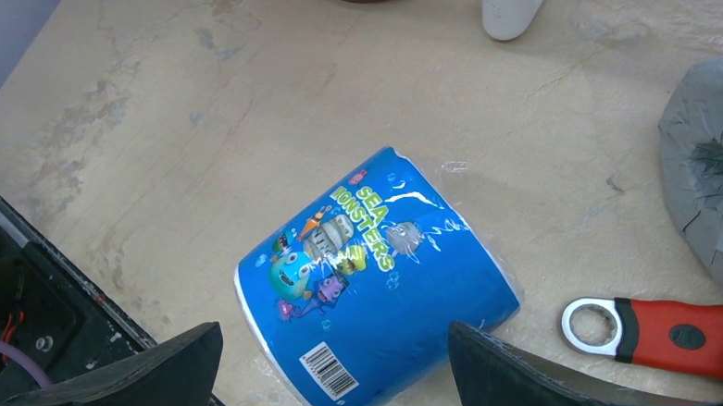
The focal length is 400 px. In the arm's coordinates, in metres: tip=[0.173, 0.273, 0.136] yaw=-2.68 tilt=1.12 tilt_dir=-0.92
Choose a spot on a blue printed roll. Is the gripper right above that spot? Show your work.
Blue printed roll: at (375, 268)
Where the gripper would land: (351, 331)
Error right in the picture ≈ 0.012 m
Error up in the picture ≈ 0.025 m
Picture right, in the arm's axes = (cos(yaw), sin(yaw)) = (cos(-2.68), sin(-2.68)) = (-0.895, -0.445)
Picture up, in the arm's axes = (-sin(yaw), cos(yaw)) = (0.445, -0.895)
Move = error right × picture right + error up × picture up = 0.012 × (-0.895, -0.445) + 0.025 × (0.445, -0.895) = (0.000, -0.028) m
New position = tip + move = (0.173, 0.273) + (0.000, -0.028) = (0.173, 0.245) m
Length of the move = √(0.000² + (-0.028)²) = 0.028 m
Lined up (within 0.02 m)? 0.028 ≥ 0.02, so no
